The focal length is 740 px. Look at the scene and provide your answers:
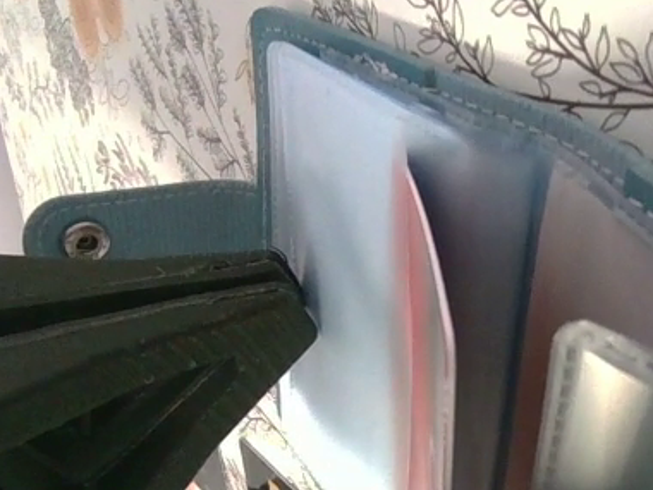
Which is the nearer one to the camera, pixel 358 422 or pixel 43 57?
pixel 358 422

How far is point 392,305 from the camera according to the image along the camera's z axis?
0.122 meters

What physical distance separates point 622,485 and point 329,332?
79 mm

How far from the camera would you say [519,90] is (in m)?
0.096

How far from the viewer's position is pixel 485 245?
9.8 centimetres

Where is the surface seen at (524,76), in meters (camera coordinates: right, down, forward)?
(0.026, -0.022, 0.095)

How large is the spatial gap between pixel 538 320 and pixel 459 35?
42 mm

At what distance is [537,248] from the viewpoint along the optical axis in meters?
0.092

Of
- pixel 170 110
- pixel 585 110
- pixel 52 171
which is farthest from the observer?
pixel 52 171

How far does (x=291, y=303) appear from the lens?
141 mm

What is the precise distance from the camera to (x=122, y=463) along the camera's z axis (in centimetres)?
15.2

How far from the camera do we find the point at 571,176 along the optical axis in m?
0.085

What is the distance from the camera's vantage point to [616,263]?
79 millimetres

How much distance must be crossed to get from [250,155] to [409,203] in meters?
0.082

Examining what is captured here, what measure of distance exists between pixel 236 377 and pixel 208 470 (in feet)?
0.555

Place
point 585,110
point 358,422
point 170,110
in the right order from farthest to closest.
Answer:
point 170,110 > point 358,422 > point 585,110

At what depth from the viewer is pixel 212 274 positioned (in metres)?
0.145

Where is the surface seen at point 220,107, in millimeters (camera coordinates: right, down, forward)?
(-26, -34, 194)

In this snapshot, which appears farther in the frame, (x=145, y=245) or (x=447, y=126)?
(x=145, y=245)

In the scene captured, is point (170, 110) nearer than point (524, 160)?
No

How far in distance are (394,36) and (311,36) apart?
0.079 feet

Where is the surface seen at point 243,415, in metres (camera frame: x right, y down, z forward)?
(-0.016, 0.034, 0.150)

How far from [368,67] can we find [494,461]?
6.6cm
